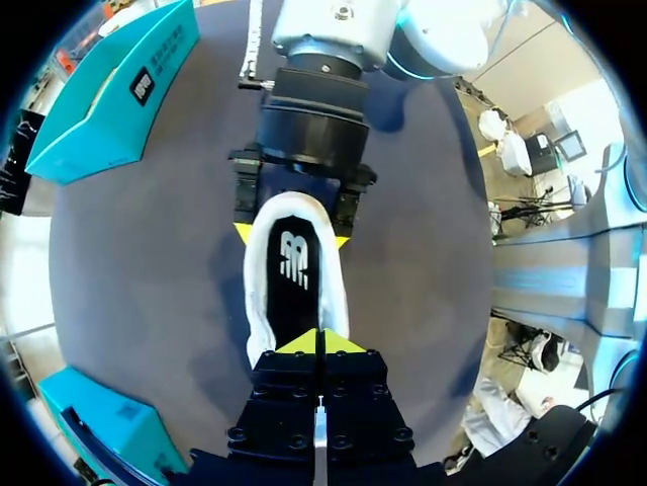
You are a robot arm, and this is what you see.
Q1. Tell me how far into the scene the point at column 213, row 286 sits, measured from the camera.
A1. around 24.2 cm

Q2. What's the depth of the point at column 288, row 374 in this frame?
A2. around 7.5 cm

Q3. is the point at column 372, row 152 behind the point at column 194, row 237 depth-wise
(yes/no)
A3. yes

